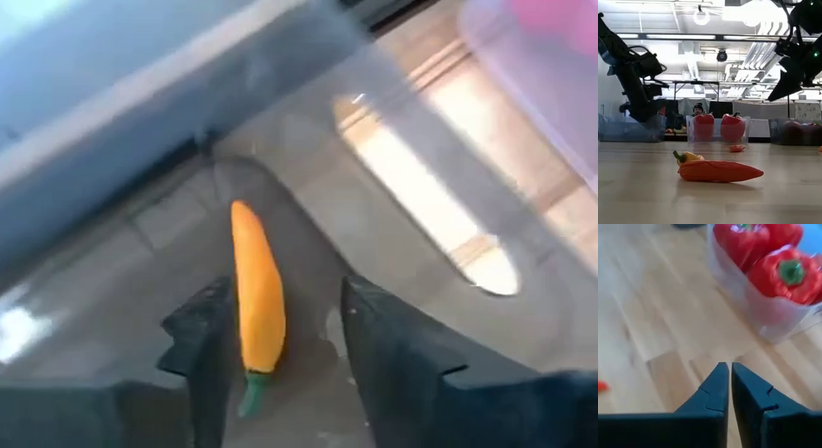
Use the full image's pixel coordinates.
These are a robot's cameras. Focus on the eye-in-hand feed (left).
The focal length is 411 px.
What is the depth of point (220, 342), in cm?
7.6
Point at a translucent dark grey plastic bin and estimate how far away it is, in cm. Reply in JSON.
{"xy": [77, 209], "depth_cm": 14.1}
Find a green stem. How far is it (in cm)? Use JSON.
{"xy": [253, 392], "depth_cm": 13.4}
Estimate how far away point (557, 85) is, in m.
0.140
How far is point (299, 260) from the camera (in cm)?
14.5
